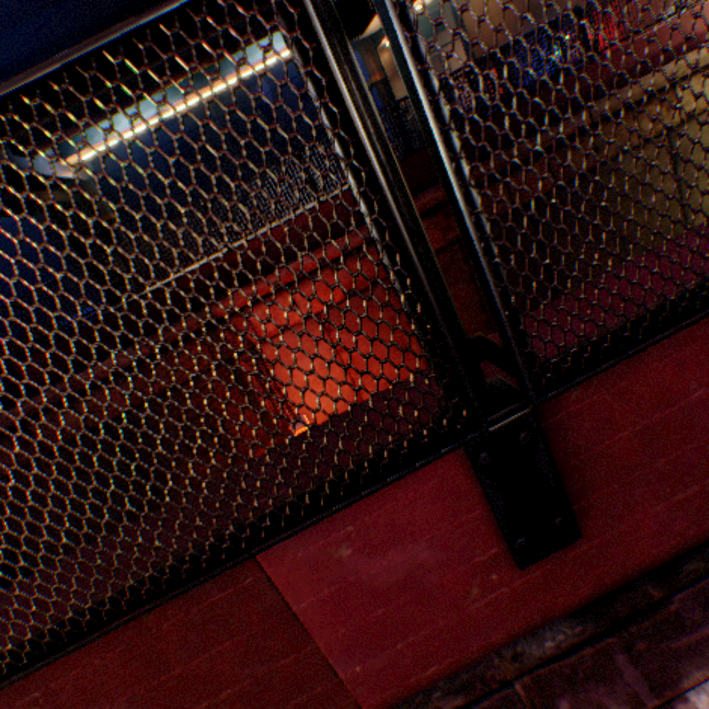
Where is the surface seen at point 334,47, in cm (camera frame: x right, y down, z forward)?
(-5, -72, 113)

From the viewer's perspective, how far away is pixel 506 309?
1.25 meters

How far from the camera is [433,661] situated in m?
1.83

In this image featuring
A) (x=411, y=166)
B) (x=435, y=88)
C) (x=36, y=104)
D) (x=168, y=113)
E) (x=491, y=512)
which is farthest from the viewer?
(x=168, y=113)

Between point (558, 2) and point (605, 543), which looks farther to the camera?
point (558, 2)

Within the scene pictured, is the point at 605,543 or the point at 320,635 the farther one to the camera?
the point at 605,543

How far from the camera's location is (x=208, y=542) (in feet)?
4.20

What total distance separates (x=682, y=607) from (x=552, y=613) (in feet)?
1.41

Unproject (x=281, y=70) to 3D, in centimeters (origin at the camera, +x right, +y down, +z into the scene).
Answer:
(-609, -2325, 3914)

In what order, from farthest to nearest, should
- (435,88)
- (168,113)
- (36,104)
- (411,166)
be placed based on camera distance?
(168,113) → (411,166) → (435,88) → (36,104)

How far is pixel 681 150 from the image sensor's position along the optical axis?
42.3ft

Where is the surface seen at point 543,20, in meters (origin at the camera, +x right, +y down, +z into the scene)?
(0.41, -0.73, 1.06)

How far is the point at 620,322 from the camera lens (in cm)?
136

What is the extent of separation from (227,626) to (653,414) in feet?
5.27

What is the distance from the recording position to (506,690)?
175 centimetres

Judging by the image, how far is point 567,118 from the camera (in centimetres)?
114

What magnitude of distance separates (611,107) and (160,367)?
12.7 m

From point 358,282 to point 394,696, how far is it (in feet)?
35.3

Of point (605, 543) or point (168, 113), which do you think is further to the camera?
point (168, 113)

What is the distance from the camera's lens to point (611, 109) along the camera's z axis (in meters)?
12.0

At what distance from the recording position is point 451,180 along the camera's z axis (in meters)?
1.09

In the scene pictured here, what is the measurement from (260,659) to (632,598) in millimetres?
1379

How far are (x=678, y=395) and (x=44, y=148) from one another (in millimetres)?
26010
